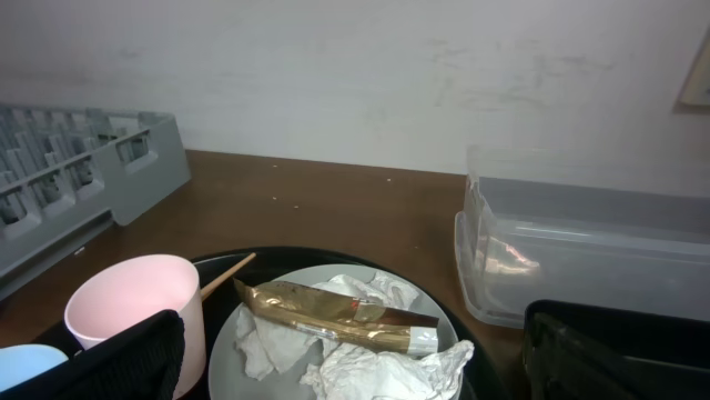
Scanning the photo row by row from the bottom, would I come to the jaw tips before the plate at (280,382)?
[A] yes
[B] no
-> B
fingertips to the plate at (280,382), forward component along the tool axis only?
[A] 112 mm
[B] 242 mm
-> A
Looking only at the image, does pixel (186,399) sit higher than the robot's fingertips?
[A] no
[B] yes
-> A
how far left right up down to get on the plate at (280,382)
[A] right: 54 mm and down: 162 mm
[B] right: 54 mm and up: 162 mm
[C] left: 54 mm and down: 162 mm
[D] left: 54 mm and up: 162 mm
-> C
